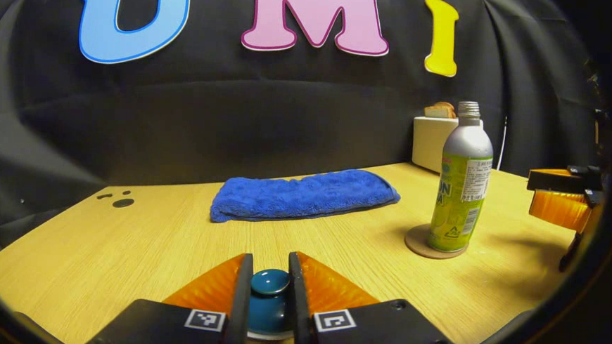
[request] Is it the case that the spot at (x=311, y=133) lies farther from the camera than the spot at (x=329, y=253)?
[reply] Yes.
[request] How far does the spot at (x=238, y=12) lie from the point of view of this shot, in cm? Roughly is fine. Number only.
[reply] 33
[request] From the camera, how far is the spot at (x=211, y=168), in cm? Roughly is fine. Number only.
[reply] 48
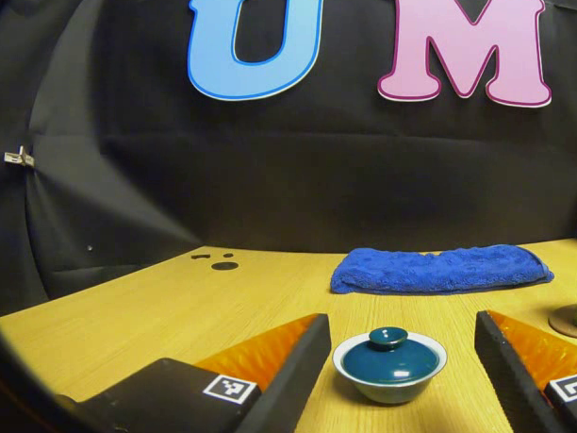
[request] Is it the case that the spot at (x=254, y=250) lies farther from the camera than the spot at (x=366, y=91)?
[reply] Yes.
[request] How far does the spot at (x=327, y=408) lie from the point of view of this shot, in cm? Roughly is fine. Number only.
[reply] 17
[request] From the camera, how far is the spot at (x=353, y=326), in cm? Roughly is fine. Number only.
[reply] 30
